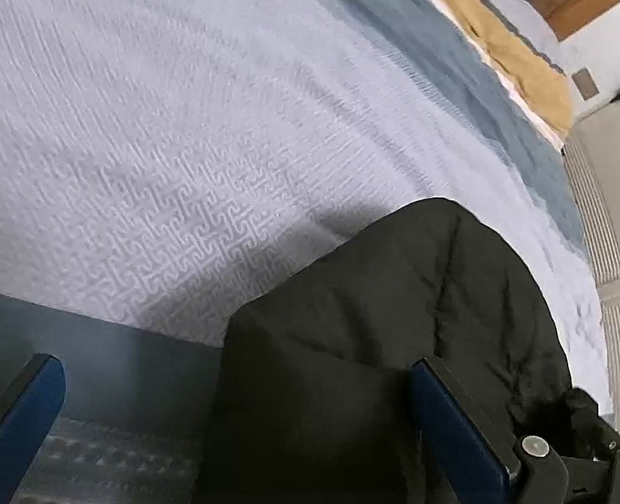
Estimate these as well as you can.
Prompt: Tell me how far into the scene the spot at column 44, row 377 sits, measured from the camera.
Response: 89 millimetres.

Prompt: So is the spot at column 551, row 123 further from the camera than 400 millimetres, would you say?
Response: Yes.

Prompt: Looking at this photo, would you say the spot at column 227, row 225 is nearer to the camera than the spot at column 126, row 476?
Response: No.

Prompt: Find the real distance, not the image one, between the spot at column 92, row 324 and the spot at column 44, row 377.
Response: 45 millimetres.

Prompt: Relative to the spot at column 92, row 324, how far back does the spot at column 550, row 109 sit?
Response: 750 millimetres.

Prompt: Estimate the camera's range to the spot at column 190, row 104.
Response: 193 millimetres.

